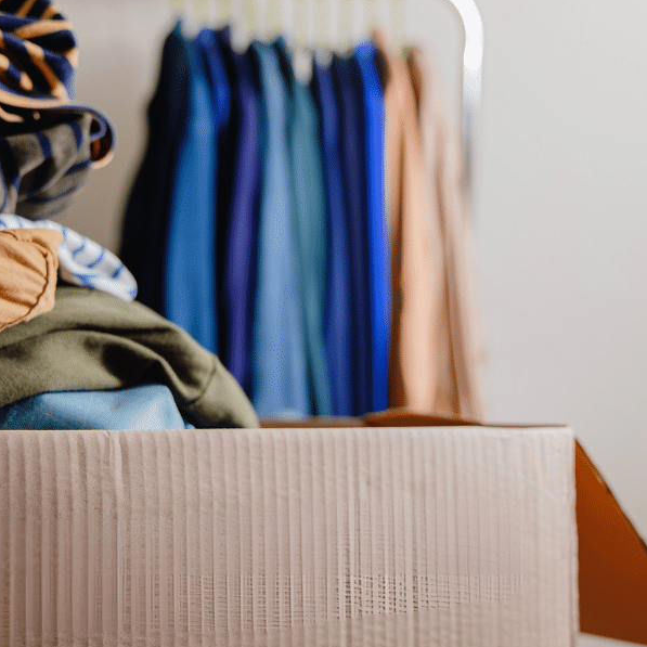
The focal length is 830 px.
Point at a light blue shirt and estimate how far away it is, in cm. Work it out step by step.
Location: (275, 263)
Endpoints: (269, 46), (282, 413)
Span in pixels = √((282 − 269)² + (413 − 46)²) = 367 px
True span ≈ 51.6 cm
Depth = focal length × true span ÷ span in pixels = 830 × 51.6 ÷ 367 = 116.7 cm
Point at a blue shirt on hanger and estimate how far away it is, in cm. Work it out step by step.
Location: (307, 227)
Endpoints: (281, 38), (323, 412)
Span in pixels = √((323 − 281)² + (412 − 38)²) = 376 px
True span ≈ 54.8 cm
Depth = focal length × true span ÷ span in pixels = 830 × 54.8 ÷ 376 = 121.0 cm
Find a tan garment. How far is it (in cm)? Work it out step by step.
Location: (409, 243)
Endpoints: (376, 31), (418, 409)
Span in pixels = √((418 − 376)² + (409 − 31)²) = 380 px
True span ≈ 55.0 cm
Depth = focal length × true span ÷ span in pixels = 830 × 55.0 ÷ 380 = 120.1 cm
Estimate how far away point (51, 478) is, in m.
0.55
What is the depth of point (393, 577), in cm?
56.4
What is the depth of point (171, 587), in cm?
55.4
